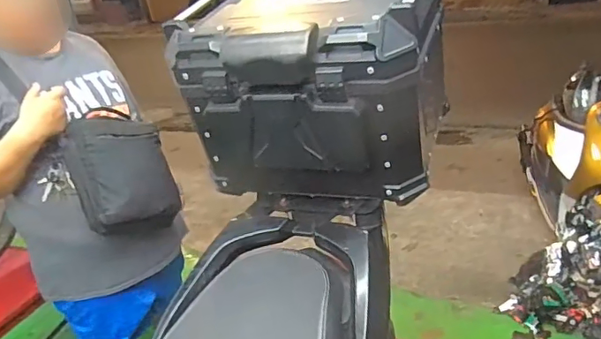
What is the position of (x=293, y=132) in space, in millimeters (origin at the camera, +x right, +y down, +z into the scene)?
(-8, -56, 780)

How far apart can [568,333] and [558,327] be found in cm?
4.2

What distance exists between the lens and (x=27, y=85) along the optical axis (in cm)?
126.9

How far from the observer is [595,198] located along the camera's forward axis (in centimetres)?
211.3

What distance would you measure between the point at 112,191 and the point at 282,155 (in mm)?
614

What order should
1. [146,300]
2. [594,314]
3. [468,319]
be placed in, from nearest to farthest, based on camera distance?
1. [146,300]
2. [594,314]
3. [468,319]

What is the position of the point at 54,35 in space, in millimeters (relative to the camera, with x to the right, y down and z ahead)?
(-659, -358, 1415)

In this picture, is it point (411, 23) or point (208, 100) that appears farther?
point (208, 100)

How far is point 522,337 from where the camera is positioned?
1.869 meters

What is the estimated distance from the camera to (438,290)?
2449 millimetres

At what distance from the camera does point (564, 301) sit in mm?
1890

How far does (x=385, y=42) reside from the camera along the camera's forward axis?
0.669 meters

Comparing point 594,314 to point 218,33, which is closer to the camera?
point 218,33

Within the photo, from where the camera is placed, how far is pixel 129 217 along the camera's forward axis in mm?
1230

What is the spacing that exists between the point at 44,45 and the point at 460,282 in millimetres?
2074

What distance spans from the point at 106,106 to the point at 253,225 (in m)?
0.735

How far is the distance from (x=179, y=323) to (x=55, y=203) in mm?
684

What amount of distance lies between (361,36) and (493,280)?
212.8 centimetres

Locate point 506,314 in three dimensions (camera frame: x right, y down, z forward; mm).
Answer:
(875, 615, 2011)

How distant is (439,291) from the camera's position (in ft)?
8.007

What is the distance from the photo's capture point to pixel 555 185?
2.605 meters

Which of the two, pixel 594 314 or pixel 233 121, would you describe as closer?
pixel 233 121

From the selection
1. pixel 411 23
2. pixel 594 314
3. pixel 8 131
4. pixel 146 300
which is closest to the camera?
pixel 411 23
